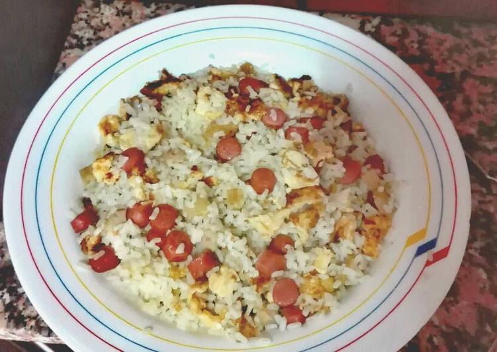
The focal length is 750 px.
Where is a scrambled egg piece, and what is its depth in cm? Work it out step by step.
Position in the image: (323, 102)
Opposite edges: (298, 104), (348, 102)
Span in pixels = √((348 − 298)² + (104 − 102)²) = 50 px
True span ≈ 2.9 cm
Distance = focal length × true span ÷ span in pixels = 750 × 2.9 ÷ 50 = 43.5 cm
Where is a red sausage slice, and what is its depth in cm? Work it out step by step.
Position in the image: (175, 245)
Opposite edges: (173, 261), (180, 231)
Span in pixels = √((180 − 173)² + (261 − 231)²) = 31 px
True span ≈ 1.6 cm
Distance = focal length × true span ÷ span in pixels = 750 × 1.6 ÷ 31 = 38.7 cm
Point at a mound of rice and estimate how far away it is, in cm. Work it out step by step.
Position in the image: (233, 203)
Opposite edges: (85, 184), (392, 211)
Span in pixels = √((392 − 85)² + (211 − 184)²) = 308 px
True span ≈ 17.0 cm
Distance = focal length × true span ÷ span in pixels = 750 × 17.0 ÷ 308 = 41.4 cm
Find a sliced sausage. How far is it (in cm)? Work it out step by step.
Position in the image: (270, 263)
Opposite edges: (255, 268), (285, 259)
Span in pixels = √((285 − 255)² + (268 − 259)²) = 31 px
True span ≈ 1.6 cm
Distance = focal length × true span ÷ span in pixels = 750 × 1.6 ÷ 31 = 38.7 cm
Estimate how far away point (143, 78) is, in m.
0.457
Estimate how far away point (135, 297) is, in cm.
39.5
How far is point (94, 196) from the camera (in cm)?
42.2
